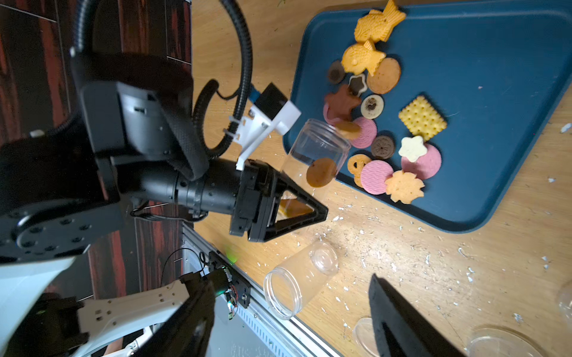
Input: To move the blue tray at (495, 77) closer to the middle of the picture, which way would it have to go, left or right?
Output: Left
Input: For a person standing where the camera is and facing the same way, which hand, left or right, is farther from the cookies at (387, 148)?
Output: Left
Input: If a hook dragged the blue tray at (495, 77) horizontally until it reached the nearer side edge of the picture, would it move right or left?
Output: Right
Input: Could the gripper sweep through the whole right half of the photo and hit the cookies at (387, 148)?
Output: Yes
